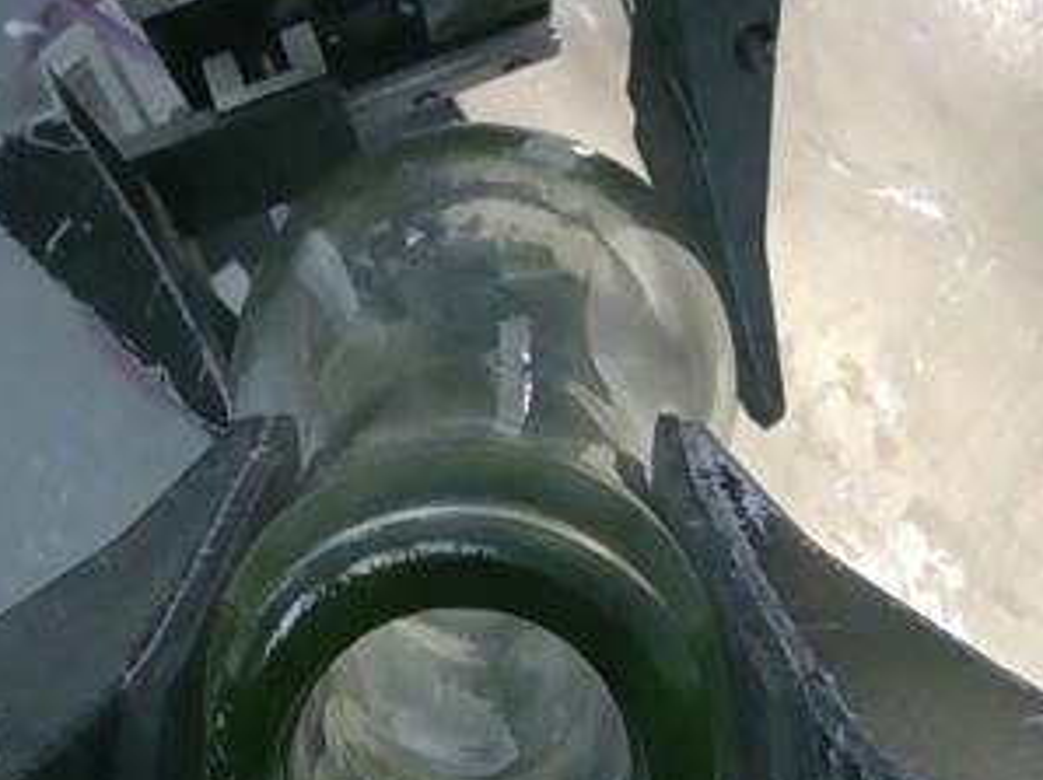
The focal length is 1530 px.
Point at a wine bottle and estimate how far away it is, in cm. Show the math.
Pixel: (463, 704)
Edge pixels: (242, 560), (690, 569)
Apparent size = √((690 - 242)² + (569 - 560)²) = 448 px
True size ≈ 3.2 cm
Depth = focal length × true size / apparent size = 1530 × 3.2 / 448 = 10.9 cm
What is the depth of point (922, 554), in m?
0.52
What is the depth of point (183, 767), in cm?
10.8
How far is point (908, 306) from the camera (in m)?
0.53
